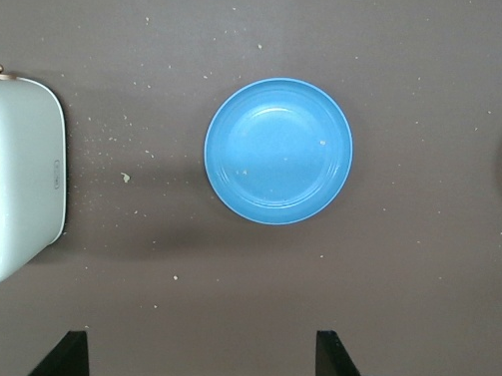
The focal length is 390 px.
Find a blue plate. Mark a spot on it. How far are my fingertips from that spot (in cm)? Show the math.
Where the fingertips would meet: at (203, 338), depth ≈ 16.4 cm
Blue plate: at (277, 150), depth ≈ 53.4 cm
Forward = object depth - fingertip depth = 53.4 - 16.4 = 37.0 cm
Right of the fingertips ≈ 7.9 cm
Down from the fingertips ≈ -12.1 cm
Distance = √(forward² + right² + down²) = √(37.0² + 7.9² + (-12.1)²) = 39.7 cm
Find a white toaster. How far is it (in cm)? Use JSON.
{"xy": [15, 179], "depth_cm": 39.8}
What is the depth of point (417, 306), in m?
0.609
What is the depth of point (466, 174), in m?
0.556
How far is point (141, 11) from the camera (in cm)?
49.0
